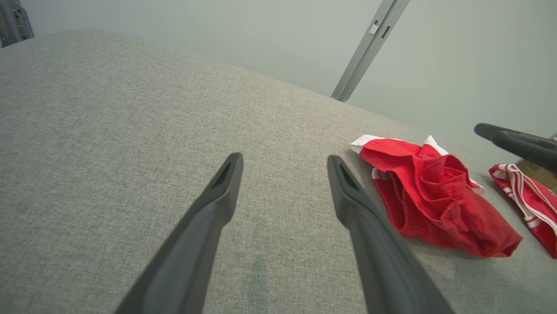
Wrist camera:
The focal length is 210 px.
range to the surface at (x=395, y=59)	25.3 inches.
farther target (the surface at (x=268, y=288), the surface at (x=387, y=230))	The surface at (x=268, y=288).
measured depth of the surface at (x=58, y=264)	4.4 inches.
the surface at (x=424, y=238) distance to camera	8.3 inches.
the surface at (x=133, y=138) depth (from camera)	7.2 inches.
